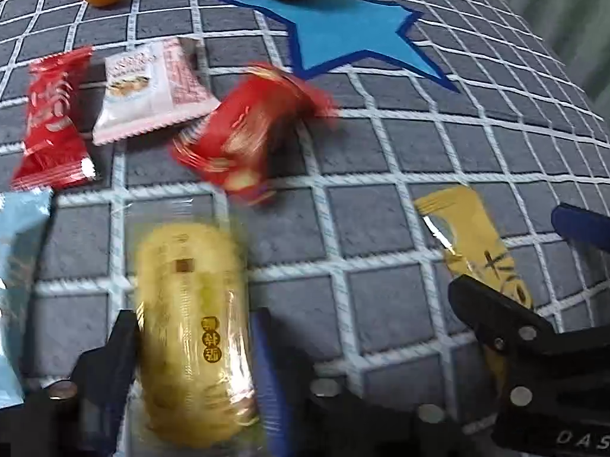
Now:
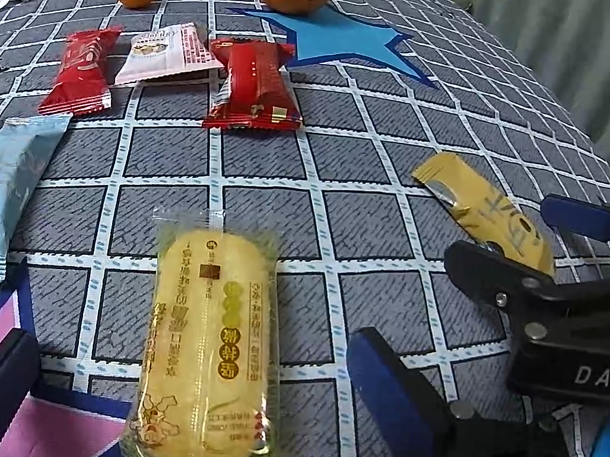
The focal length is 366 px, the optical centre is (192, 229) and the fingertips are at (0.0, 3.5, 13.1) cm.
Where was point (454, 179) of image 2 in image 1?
[462, 220]
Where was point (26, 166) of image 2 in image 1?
[15, 274]
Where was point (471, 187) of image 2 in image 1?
[477, 233]
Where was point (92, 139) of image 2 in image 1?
[80, 221]
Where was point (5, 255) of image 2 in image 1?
[20, 388]
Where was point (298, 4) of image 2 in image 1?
out of view
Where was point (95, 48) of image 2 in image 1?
[64, 93]
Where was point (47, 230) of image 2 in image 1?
[56, 353]
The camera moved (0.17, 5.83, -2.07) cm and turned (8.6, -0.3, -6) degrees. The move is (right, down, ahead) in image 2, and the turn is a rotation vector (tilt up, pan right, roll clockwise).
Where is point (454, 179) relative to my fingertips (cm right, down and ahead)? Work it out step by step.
Match in image 1: (462, 220)
Lens distortion: too large to triangulate
Estimated depth ≈ 14.4 cm
Right of the camera ≈ 12.8 cm
Down from the camera ≈ -2.4 cm
From the fingertips = (right, down, depth) - fingertips = (12.8, -2.4, 14.4) - (0.0, 3.5, 13.1) = (12.8, -5.9, 1.3) cm
Would closing now pinch that exact spot? no
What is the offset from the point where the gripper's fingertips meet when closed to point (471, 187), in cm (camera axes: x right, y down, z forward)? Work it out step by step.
Match in image 1: (477, 233)
Lens distortion: too large to triangulate
Estimated depth ≈ 13.9 cm
Right of the camera ≈ 13.6 cm
Down from the camera ≈ -2.0 cm
From the fingertips = (right, down, depth) - fingertips = (13.6, -2.0, 13.9) - (0.0, 3.5, 13.1) = (13.6, -5.5, 0.8) cm
Would closing now pinch that exact spot? no
